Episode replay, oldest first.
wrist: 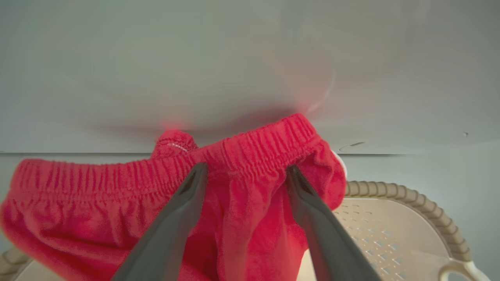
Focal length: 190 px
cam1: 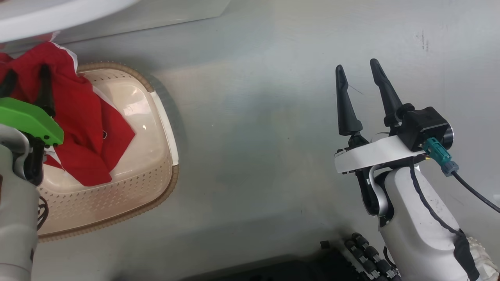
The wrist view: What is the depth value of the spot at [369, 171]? ~0.260m.
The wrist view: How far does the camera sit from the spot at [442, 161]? ~0.287m.
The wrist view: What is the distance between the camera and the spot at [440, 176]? ~0.279m.
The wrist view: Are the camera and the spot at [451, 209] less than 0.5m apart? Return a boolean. True
